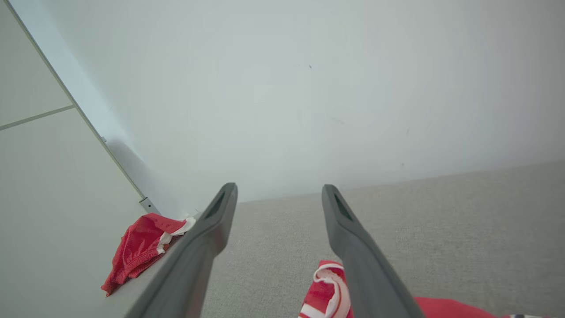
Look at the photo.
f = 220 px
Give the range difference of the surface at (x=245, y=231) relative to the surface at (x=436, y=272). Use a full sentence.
Relative to the surface at (x=436, y=272), the surface at (x=245, y=231) is further back by 23.0 centimetres.
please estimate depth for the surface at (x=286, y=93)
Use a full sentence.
The z-distance from the camera to the surface at (x=286, y=93) is 61.4 centimetres.
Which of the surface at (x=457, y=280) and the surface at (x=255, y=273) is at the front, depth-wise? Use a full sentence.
Comparing the surface at (x=457, y=280) and the surface at (x=255, y=273), the smaller distance from the camera belongs to the surface at (x=457, y=280).
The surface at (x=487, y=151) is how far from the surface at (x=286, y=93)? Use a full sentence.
The surface at (x=286, y=93) and the surface at (x=487, y=151) sit about 51.4 centimetres from each other.
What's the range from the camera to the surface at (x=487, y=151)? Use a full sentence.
Seen from the camera, the surface at (x=487, y=151) lies at a depth of 49.6 centimetres.
